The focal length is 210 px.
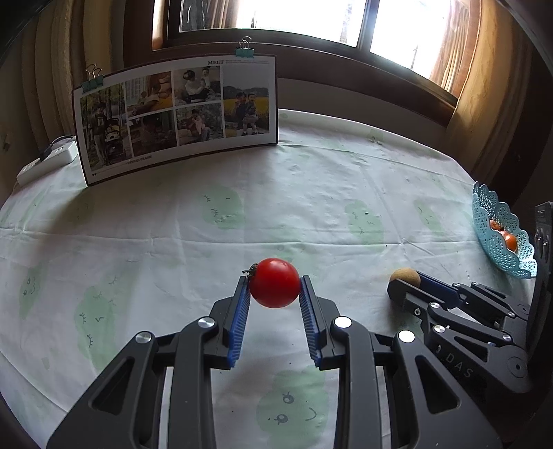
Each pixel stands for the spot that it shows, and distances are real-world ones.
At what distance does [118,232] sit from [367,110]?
2.477 feet

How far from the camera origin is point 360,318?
142 mm

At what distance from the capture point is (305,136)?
0.328 metres

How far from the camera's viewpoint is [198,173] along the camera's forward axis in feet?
0.765

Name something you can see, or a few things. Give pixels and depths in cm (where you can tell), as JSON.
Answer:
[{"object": "white power strip", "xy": [48, 161]}, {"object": "blue lace-pattern basket", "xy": [498, 221]}, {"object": "red tomato", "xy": [275, 283], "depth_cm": 10.8}, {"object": "clipped photo board", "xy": [180, 117], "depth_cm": 22.2}, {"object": "kiwi", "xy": [404, 275], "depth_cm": 14.9}]

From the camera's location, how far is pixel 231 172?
0.241 m

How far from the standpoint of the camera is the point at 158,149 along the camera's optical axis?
22.9 cm

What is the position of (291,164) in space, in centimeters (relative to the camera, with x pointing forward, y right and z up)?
(26.7, 2.1, 8.3)

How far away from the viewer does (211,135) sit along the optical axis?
0.252 metres

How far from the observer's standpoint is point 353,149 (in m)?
0.325

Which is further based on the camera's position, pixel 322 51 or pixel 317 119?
pixel 322 51

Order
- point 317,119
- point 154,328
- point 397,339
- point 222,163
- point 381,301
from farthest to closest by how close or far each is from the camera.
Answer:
point 317,119 > point 222,163 > point 381,301 > point 154,328 > point 397,339

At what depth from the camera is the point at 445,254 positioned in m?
0.197

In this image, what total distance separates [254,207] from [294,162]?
10.2cm

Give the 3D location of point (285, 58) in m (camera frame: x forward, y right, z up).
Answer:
(0.484, 0.028, 0.508)

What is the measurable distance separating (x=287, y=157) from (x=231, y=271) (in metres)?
0.182

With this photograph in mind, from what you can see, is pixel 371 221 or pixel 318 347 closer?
pixel 318 347
